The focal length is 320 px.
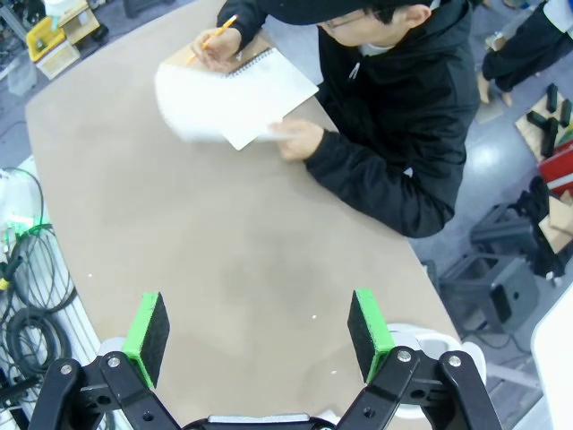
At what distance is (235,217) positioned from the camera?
0.57m

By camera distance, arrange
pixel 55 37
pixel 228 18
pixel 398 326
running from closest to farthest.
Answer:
pixel 398 326, pixel 228 18, pixel 55 37

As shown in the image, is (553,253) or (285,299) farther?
(553,253)

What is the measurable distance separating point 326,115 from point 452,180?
27.2 centimetres

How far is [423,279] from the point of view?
57.2 cm

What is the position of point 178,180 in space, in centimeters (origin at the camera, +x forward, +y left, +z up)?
(57.7, 19.9, 7.8)

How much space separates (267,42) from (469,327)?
1.56 meters

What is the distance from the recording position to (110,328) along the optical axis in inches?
20.70

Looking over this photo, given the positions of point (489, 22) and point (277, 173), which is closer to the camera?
point (277, 173)

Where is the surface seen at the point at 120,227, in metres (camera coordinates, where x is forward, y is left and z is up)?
(0.557, 0.311, -0.010)

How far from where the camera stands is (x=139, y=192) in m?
0.57

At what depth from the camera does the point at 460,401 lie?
0.07 m

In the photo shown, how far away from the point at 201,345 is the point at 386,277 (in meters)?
0.35

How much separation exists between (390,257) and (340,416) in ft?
1.02

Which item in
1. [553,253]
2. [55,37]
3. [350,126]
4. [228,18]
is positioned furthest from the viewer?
[55,37]

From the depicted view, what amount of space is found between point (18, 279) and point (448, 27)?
1097 millimetres

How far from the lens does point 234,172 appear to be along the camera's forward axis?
585 millimetres

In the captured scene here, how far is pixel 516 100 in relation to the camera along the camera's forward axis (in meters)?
1.70

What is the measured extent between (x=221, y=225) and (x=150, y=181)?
0.16 meters

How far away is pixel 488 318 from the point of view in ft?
3.68

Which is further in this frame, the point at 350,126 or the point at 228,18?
the point at 350,126

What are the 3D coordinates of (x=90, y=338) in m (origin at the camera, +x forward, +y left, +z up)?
(0.650, 0.470, -0.277)

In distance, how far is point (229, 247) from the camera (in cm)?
56.2
